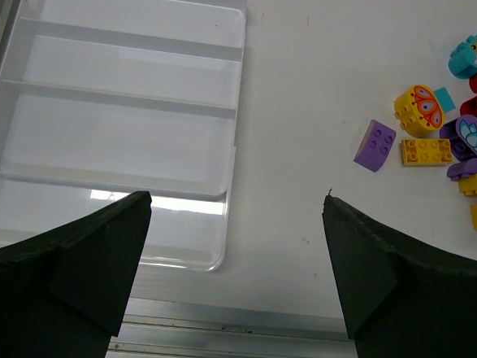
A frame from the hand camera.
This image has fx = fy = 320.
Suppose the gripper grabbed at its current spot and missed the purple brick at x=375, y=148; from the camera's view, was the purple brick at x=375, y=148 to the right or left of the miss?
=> Right.
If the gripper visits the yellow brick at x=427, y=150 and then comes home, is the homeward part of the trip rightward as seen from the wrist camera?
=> No.
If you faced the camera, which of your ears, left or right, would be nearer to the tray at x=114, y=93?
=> Right.
